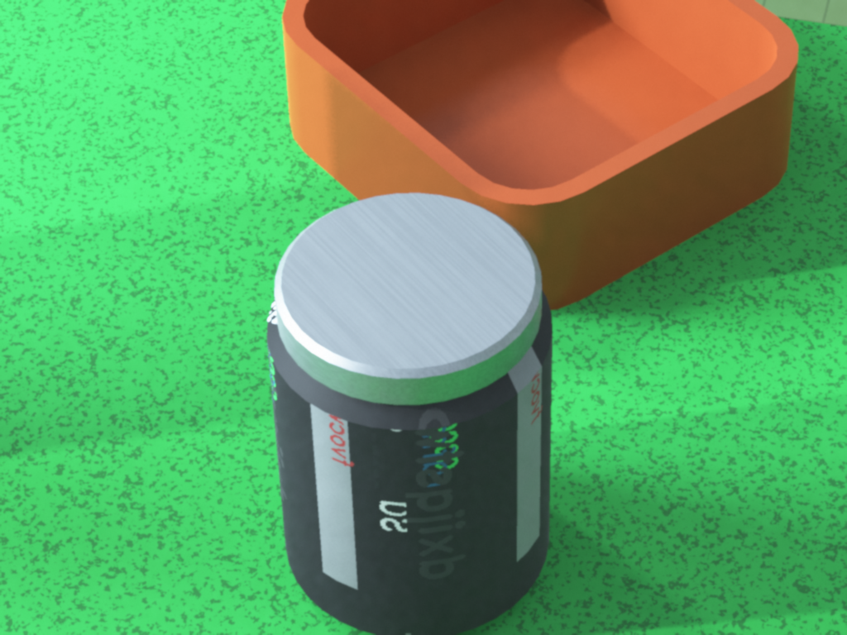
What's the depth to the bin located at x=551, y=116? Reply in plain English.
=> Depth: 1027 mm.
How much distance separates the camera from the jar located at x=413, y=413? Reply in plain English.
=> That's 773 mm.
Compute the depth of pixel x=151, y=432 in camera coordinates. Reply in plain English.
=> It's about 916 mm away.
What's the length of the vector from pixel x=841, y=502 to the jar located at x=413, y=413? Reply in plain English.
=> My estimate is 185 mm.
Depth of pixel x=490, y=111 from the viewer? Reply in plain English.
=> Estimated at 1030 mm.
